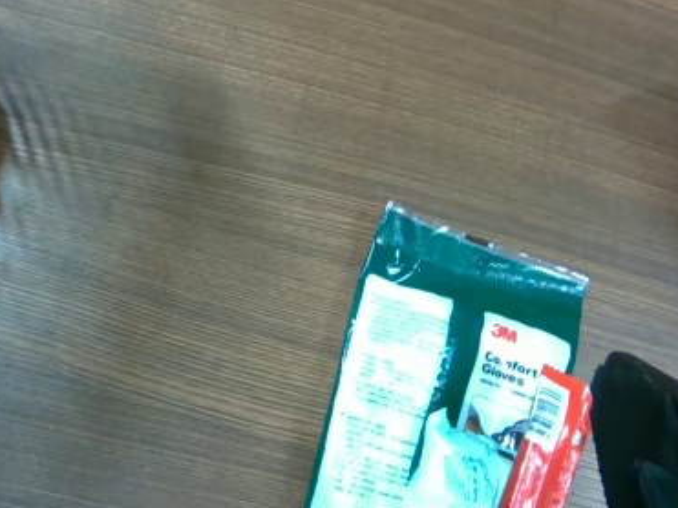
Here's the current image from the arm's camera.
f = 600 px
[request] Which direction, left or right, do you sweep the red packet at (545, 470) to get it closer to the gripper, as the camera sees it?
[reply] Left.
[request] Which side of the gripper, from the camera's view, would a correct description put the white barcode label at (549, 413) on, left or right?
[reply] Right.
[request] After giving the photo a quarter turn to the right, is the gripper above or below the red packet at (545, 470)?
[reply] Above.
